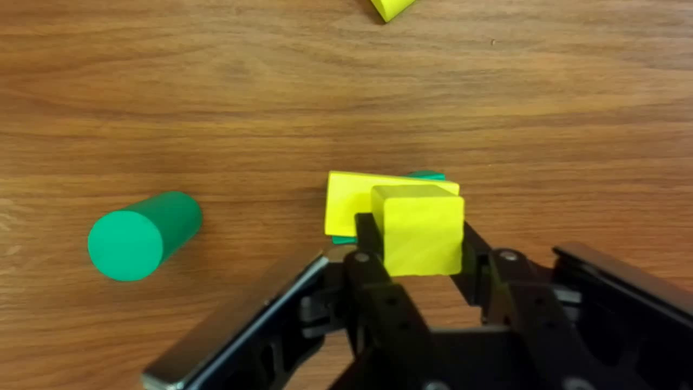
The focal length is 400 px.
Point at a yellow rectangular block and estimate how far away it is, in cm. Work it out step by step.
Pixel: (417, 210)
Opposite edges: (380, 231), (463, 229)
Size in pixels = sqrt((463 - 380)^2 + (231 - 229)^2) = 83 px
Real size ≈ 3.1 cm
Depth = focal length * real size / size in pixels = 400 * 3.1 / 83 = 14.9 cm
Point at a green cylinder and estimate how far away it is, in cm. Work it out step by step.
Pixel: (138, 234)
Opposite edges: (134, 203), (157, 266)
Size in pixels = sqrt((157 - 134)^2 + (266 - 203)^2) = 67 px
Real size ≈ 3.0 cm
Depth = focal length * real size / size in pixels = 400 * 3.0 / 67 = 17.9 cm
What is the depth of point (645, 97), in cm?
23.3
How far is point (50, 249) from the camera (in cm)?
22.7
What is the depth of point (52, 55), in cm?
21.2
